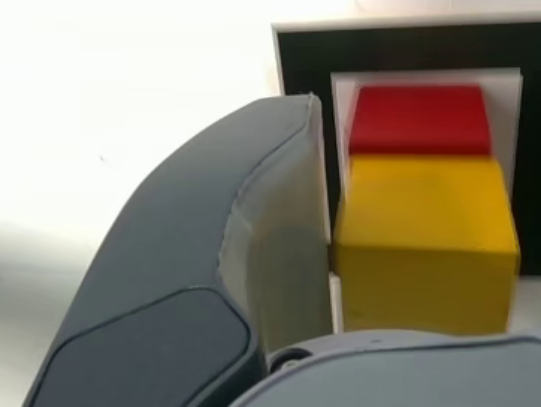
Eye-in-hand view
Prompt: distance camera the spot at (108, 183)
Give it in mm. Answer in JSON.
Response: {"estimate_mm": 243}

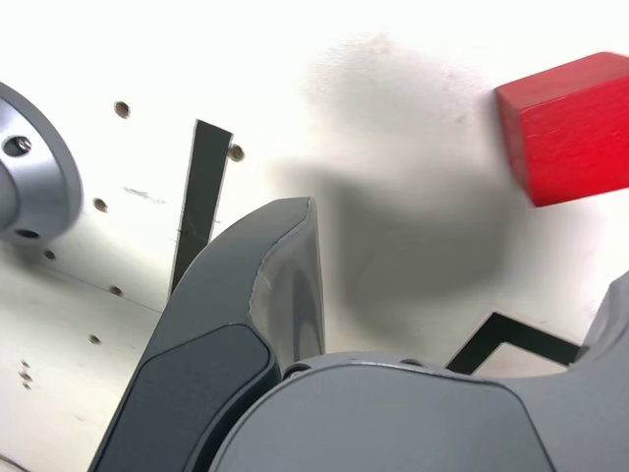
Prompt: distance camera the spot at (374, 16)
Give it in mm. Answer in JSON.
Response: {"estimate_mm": 157}

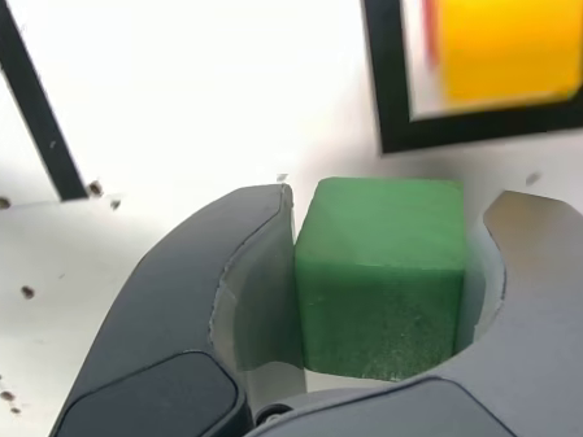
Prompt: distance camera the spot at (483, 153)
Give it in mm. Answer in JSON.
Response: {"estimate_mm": 249}

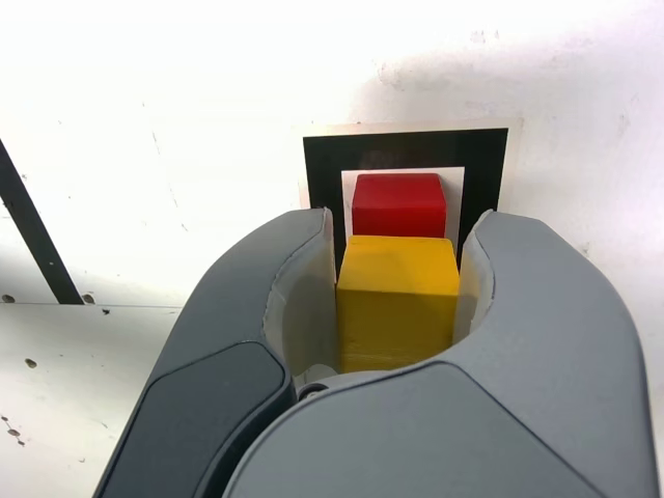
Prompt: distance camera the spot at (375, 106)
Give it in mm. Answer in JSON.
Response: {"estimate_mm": 190}

